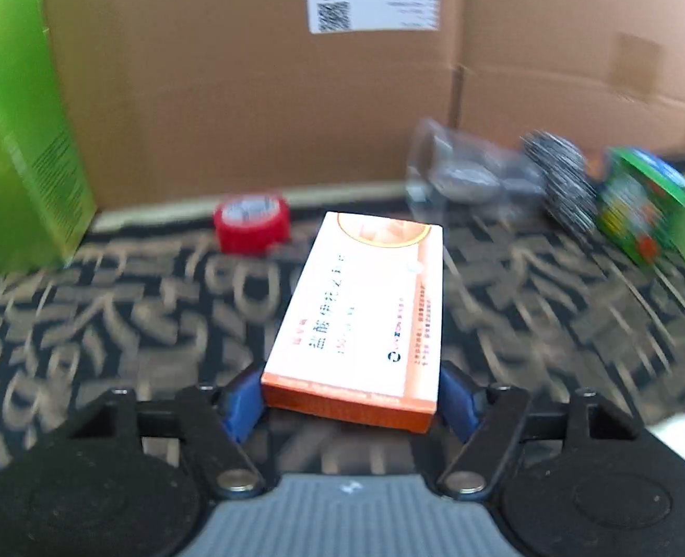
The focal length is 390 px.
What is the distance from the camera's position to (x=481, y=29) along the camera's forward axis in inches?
8.18

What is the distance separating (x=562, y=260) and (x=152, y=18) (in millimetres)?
295

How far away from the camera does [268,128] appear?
244 mm

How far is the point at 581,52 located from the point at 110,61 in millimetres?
337

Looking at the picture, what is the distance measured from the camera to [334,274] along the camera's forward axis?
0.157 metres

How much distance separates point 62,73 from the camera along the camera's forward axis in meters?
0.182

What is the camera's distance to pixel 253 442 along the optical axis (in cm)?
14.1

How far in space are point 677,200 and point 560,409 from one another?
196 millimetres

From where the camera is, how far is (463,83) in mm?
237

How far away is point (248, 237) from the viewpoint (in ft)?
0.709

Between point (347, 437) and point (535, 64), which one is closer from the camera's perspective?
point (347, 437)

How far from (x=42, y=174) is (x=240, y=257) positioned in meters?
0.144

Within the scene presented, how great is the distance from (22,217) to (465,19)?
0.312 metres

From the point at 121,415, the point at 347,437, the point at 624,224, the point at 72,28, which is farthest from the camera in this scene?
the point at 624,224

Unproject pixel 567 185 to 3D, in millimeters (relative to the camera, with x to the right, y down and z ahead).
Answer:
(150, -62, 223)

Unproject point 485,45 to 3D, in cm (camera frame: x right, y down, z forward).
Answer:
(9.6, -15.8, 21.6)

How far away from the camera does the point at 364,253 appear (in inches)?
6.61

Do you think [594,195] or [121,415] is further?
[594,195]

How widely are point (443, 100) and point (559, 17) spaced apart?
115 mm

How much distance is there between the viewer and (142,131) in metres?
0.229

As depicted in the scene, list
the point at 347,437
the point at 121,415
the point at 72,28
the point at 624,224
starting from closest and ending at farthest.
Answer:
the point at 121,415 < the point at 347,437 < the point at 72,28 < the point at 624,224

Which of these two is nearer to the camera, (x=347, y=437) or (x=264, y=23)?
(x=347, y=437)

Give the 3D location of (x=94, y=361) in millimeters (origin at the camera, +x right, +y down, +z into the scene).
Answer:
(-125, 42, 163)
